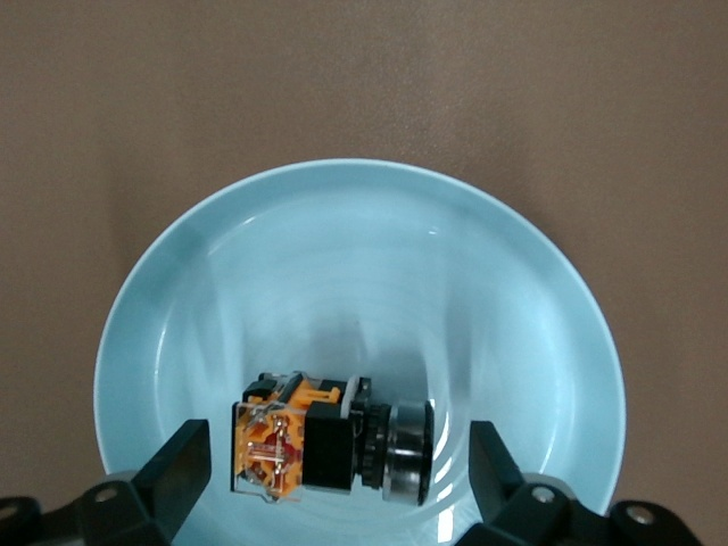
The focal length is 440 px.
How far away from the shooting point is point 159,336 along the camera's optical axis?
0.17 m

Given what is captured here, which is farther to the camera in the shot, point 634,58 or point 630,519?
point 634,58

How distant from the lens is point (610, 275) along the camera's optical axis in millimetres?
167

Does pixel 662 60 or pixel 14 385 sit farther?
pixel 14 385

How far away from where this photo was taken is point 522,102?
159 mm

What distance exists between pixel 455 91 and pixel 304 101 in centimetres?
5.6

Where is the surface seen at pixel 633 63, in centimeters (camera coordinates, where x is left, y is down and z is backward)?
(-9.4, -7.6, -15.5)

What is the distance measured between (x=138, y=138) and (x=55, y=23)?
5.0 cm

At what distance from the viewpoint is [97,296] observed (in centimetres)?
18.0

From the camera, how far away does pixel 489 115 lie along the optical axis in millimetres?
160

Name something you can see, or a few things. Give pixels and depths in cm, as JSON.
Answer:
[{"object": "light blue plate", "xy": [341, 250], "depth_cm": 16.7}, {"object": "orange switch", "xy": [330, 446], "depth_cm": 14.5}]

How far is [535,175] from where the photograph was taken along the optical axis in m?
0.16

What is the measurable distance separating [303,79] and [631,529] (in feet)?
0.54

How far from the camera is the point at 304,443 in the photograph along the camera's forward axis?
0.15 metres

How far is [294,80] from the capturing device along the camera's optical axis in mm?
162

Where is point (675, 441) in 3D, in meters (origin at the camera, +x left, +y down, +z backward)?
(-0.125, 0.066, -0.177)

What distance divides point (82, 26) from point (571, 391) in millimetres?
229

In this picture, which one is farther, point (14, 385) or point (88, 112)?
point (14, 385)
